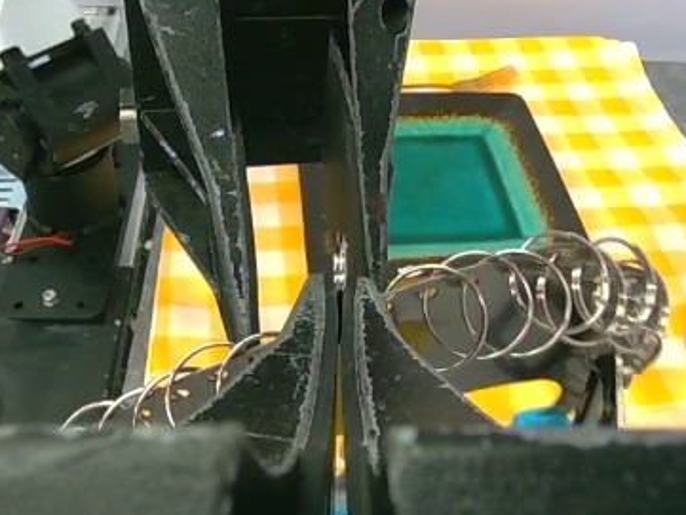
Question: What's the camera's distance to the point at (50, 384)?
1) 1500 millimeters
2) 829 millimeters
3) 458 millimeters
4) 2716 millimeters
Answer: 3

Question: Say how far the point at (54, 160) is from the point at (253, 126).
1) 171 millimeters
2) 285 millimeters
Answer: 2

Question: Between the point at (242, 192) and the point at (154, 82), which is further from where the shot was taken?
1) the point at (242, 192)
2) the point at (154, 82)
Answer: 2

Question: Compare the depth of the point at (253, 126) and the point at (280, 386). Which is farther?
1) the point at (280, 386)
2) the point at (253, 126)
Answer: 2

